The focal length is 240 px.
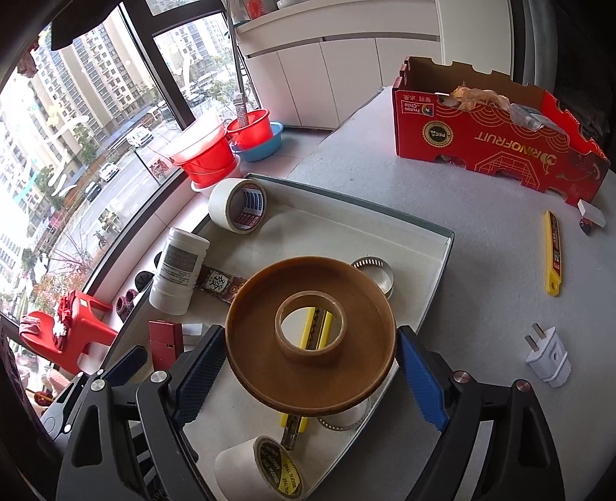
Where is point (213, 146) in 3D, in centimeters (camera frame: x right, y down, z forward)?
(-48.6, -58.2, 100.6)

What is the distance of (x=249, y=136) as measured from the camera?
47.31 inches

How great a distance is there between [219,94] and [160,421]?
1.70m

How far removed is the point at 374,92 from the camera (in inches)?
34.84

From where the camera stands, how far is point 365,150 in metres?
0.27

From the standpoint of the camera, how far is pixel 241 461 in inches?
3.42

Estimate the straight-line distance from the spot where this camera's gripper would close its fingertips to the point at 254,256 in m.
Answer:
0.10

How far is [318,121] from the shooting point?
4.061 feet

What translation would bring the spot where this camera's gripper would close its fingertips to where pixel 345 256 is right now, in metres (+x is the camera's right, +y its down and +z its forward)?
(0.027, -0.042, 0.059)

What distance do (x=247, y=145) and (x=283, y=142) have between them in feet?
0.86

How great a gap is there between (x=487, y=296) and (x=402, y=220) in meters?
0.09

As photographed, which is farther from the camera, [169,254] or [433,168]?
[433,168]

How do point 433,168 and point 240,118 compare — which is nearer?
point 433,168

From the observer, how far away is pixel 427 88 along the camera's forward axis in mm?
306

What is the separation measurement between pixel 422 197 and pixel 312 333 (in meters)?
0.17

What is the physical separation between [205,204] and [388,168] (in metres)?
1.24

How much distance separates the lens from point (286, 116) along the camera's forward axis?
1336mm

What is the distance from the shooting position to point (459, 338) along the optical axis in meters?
0.14

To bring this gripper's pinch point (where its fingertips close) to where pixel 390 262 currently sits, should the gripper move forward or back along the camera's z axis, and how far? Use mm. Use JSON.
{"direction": "forward", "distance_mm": 48}

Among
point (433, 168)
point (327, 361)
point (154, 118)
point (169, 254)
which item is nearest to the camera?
point (327, 361)

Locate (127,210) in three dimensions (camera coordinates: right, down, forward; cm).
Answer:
(-110.1, -31.5, 108.9)

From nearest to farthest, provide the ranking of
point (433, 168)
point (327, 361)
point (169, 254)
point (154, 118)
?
point (327, 361)
point (169, 254)
point (433, 168)
point (154, 118)

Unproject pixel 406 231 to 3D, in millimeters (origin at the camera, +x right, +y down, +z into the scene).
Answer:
(72, -24, 166)

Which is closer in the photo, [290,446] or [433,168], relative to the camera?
[290,446]

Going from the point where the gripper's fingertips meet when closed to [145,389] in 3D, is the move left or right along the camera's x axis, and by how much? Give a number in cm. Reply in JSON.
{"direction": "left", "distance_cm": 5.8}

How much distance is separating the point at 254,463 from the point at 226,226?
18.5 centimetres

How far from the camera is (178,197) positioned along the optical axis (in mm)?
1249
